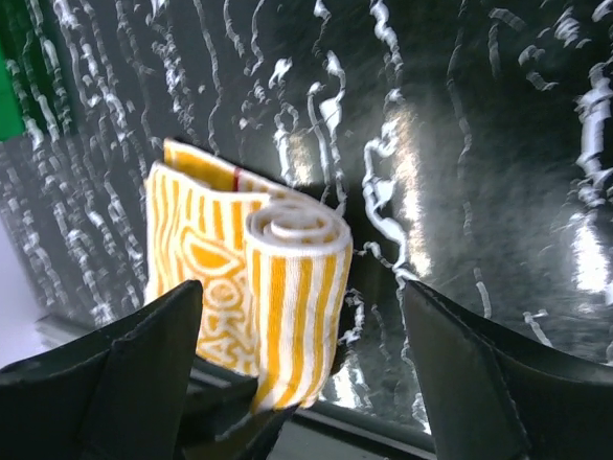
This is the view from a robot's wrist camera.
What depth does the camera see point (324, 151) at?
11.2 inches
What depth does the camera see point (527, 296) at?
9.4 inches
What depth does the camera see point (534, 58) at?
7.8 inches
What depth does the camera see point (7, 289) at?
29.3 inches
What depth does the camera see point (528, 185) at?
8.6 inches
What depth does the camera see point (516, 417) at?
2.7 inches
